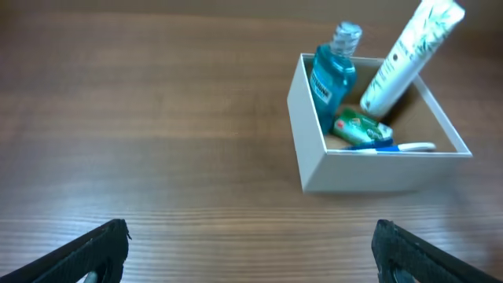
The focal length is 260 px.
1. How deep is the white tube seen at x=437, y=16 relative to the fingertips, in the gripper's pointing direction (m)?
0.275m
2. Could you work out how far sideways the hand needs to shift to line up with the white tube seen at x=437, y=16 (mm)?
right 227mm
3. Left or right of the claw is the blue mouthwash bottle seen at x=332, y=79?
right
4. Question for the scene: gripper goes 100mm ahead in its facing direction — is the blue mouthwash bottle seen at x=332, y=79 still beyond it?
yes
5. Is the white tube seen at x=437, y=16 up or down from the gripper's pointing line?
up
